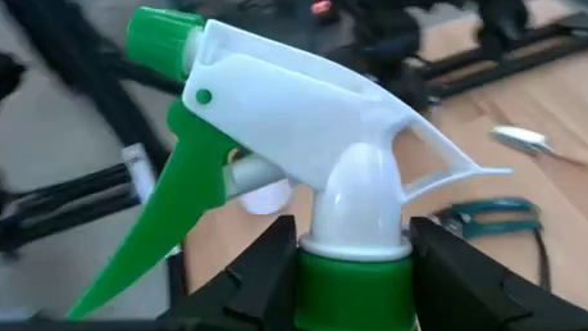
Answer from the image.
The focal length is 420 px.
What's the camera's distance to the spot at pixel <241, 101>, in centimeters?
9.5 centimeters
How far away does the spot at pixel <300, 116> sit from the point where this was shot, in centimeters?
9.3 centimeters
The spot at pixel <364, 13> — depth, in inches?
19.8 inches
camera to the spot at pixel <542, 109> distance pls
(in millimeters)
585 millimeters
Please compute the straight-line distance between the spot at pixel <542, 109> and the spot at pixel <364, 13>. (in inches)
12.1 inches
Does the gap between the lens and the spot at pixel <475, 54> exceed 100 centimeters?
No
